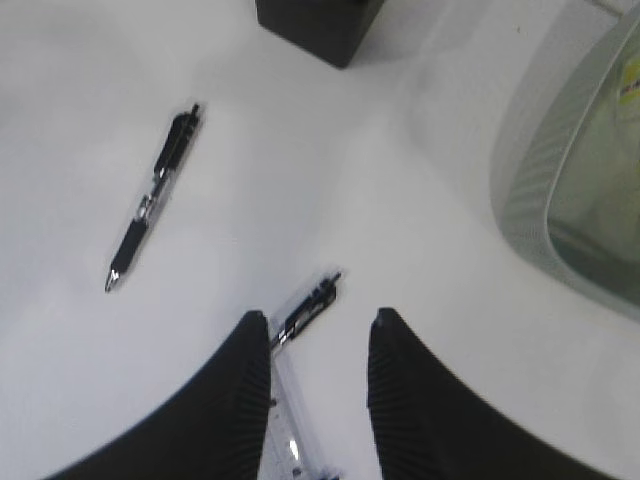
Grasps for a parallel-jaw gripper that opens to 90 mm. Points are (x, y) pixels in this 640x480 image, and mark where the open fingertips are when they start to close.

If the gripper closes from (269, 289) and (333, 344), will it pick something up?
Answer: Yes

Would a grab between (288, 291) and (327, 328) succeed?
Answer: Yes

